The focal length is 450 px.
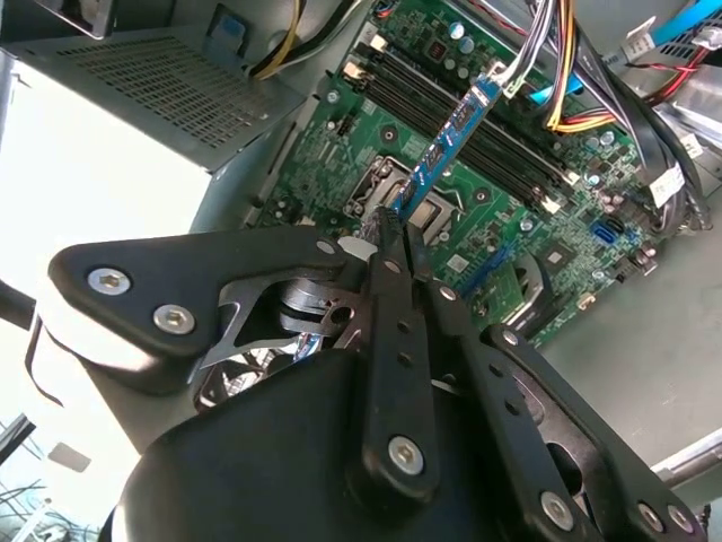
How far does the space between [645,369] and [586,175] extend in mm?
125

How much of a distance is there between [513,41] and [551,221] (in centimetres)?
12.0

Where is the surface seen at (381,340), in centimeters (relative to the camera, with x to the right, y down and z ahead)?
(0.4, 1.5, 8.9)

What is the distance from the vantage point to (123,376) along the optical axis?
0.071 m

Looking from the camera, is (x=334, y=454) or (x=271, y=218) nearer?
(x=334, y=454)

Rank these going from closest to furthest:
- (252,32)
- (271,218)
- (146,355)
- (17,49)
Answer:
(146,355) → (17,49) → (252,32) → (271,218)

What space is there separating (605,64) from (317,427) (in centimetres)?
22.2

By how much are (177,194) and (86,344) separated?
4.64 inches

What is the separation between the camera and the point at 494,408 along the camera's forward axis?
84 millimetres

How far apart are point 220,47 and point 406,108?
12.4cm

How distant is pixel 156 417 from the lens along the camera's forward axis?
70 millimetres

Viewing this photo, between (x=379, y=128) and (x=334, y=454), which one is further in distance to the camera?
(x=379, y=128)

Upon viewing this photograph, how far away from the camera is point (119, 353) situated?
0.227 ft

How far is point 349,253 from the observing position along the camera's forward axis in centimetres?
13.3

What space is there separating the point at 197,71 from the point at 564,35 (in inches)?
7.24

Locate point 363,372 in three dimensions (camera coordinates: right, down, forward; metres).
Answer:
(0.001, 0.019, 0.082)

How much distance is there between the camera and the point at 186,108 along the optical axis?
0.651 ft

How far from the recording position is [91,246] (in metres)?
0.079

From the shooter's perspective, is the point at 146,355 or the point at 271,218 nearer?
the point at 146,355

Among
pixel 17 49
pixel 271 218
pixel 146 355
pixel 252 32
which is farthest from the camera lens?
pixel 271 218

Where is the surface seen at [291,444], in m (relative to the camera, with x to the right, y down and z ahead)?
(-0.010, 0.027, 0.067)

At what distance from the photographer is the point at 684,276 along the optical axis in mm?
275

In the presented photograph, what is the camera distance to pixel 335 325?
11.8 centimetres
